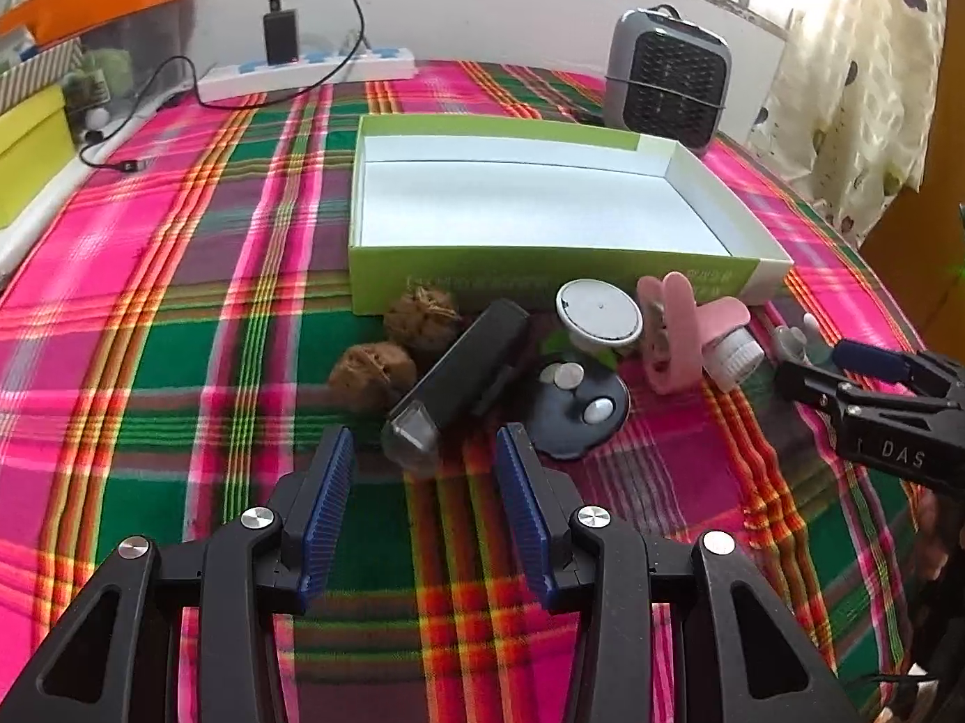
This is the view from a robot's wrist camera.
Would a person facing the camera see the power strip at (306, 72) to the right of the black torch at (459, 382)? Yes
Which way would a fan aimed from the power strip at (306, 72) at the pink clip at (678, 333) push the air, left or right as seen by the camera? Right
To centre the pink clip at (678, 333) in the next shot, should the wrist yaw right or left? Right
